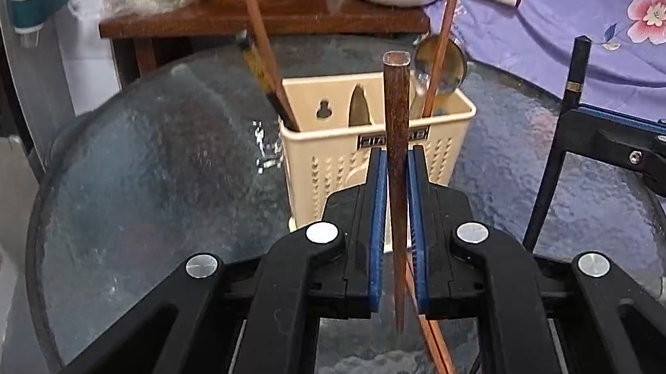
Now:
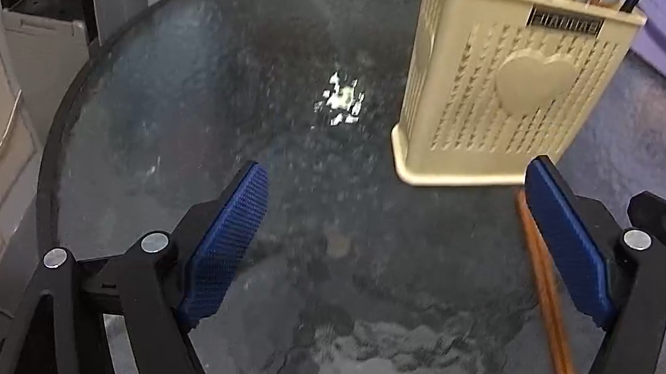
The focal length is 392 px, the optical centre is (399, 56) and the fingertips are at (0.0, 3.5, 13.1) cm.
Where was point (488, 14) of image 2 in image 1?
[322, 150]
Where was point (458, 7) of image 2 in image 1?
[297, 151]
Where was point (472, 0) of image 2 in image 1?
[306, 145]
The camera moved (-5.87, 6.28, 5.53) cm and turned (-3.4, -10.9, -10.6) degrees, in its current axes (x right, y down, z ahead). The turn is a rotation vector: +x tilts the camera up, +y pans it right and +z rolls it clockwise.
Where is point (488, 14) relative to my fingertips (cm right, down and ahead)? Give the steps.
Match in image 1: (322, 150)
Lens distortion: small
With the camera's turn undone = (322, 150) rotated by (3.4, 10.9, 10.6) degrees = (384, 116)
Shift in x = 384 - 488 = -104 px
Pixels from centre = 384 - 399 = -15 px
Depth = (focal length · move right - pixels from centre · move ahead) / shift = (392 · (-5.87) - (-15) · 5.53) / (-104) = (-2301.04 - (-82.95)) / (-104) = -2218.09 / (-104) = 21.3 cm
Right of the camera = (x - centre x) · depth / focal length = (488 - 399) · 21.3 / 392 = 4.8 cm
Down from the camera = (y - centre y) · depth / focal length = (14 - 56) · 21.3 / 392 = -2.3 cm
From the fingertips = (right, down, depth) - fingertips = (4.8, -2.3, 21.3) - (0.0, 3.5, 13.1) = (4.8, -5.8, 8.2) cm
Between the fingers? no
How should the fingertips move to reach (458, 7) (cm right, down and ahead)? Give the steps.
Match in image 1: (297, 151)
Lens distortion: small
With the camera's turn undone = (297, 151) rotated by (3.4, 10.9, 10.6) degrees = (361, 111)
Shift in y = 111 - 7 = 104 px
Pixels from centre = 111 - 56 = 55 px
Depth = (focal length · move down - pixels from centre · move ahead) / shift = (392 · 6.28 - 55 · 5.53) / 104 = (2461.76 - 304.15) / 104 = 2157.61 / 104 = 20.7 cm
Right of the camera = (x - centre x) · depth / focal length = (458 - 399) · 20.7 / 392 = 3.1 cm
Down from the camera = (y - centre y) · depth / focal length = (7 - 56) · 20.7 / 392 = -2.6 cm
From the fingertips = (right, down, depth) - fingertips = (3.1, -2.6, 20.7) - (0.0, 3.5, 13.1) = (3.1, -6.1, 7.6) cm
Between the fingers? no
